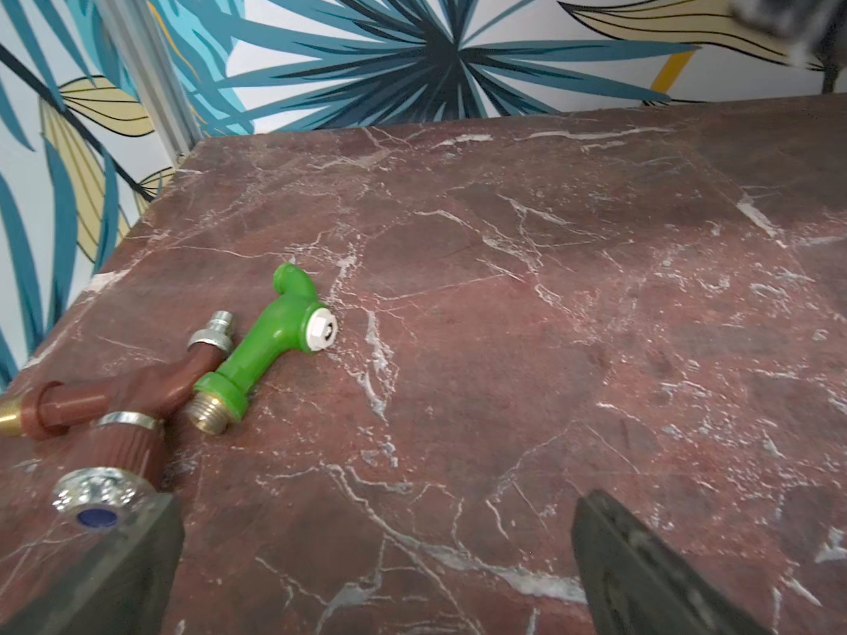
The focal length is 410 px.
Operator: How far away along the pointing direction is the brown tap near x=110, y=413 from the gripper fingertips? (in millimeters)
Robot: 85 mm
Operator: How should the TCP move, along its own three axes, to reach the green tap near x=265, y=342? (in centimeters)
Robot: Left: 6.0 cm, then down: 4.2 cm, then forward: 12.0 cm
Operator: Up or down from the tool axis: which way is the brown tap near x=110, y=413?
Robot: Down
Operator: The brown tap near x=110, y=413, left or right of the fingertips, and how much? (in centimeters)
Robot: Left: 12.7 cm
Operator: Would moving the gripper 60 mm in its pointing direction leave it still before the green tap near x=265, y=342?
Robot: Yes
